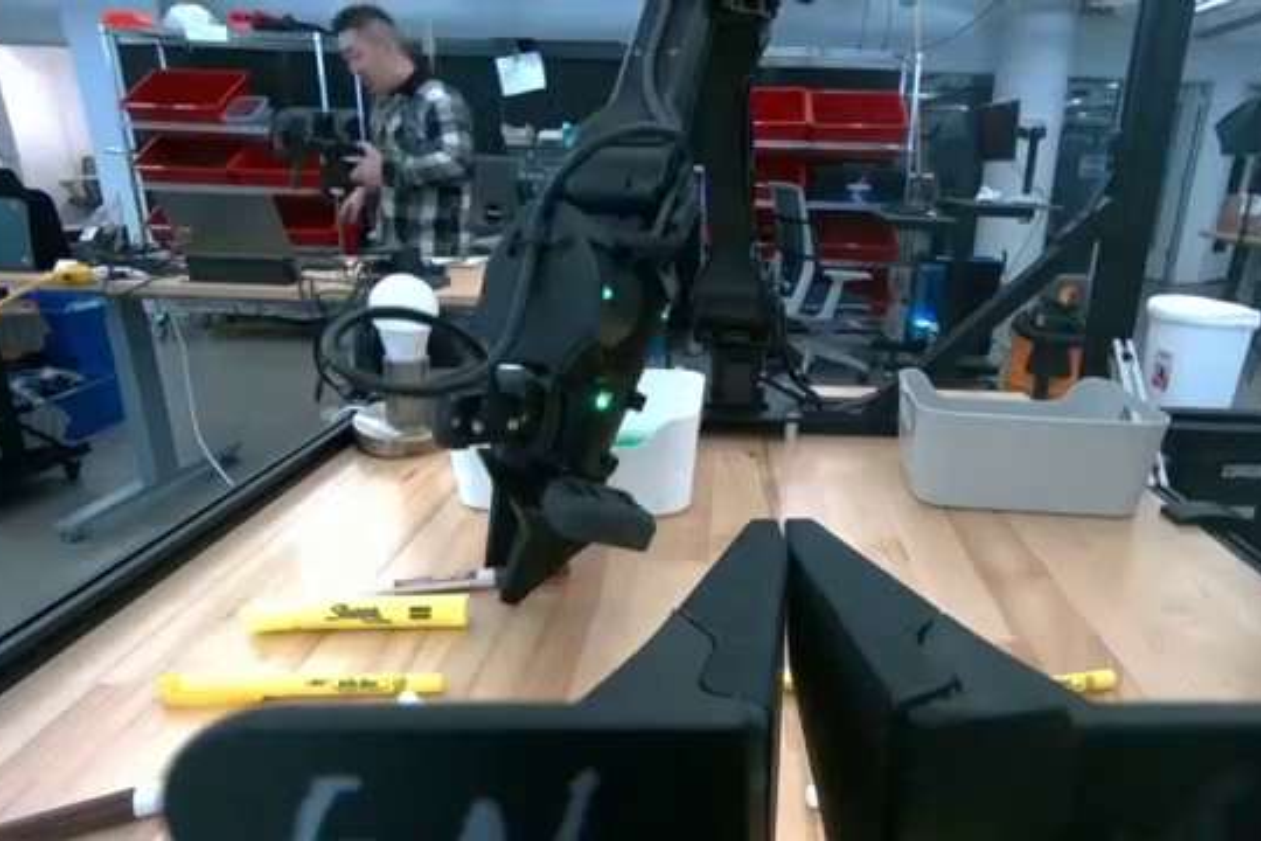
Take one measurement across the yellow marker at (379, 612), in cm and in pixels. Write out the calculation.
True size ≈ 12.7 cm
Opposite edges: (250, 616), (465, 610)
Size in pixels = √((465 − 250)² + (616 − 610)²) = 215 px
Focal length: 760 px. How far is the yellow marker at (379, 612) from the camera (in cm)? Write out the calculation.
Depth = focal length × true size / size in pixels = 760 × 12.7 / 215 = 44.9 cm
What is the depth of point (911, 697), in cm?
6.0
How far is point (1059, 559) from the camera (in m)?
0.54
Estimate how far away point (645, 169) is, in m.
0.41
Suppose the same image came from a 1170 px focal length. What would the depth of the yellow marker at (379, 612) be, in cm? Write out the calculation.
Depth = focal length × true size / size in pixels = 1170 × 12.7 / 215 = 69.1 cm
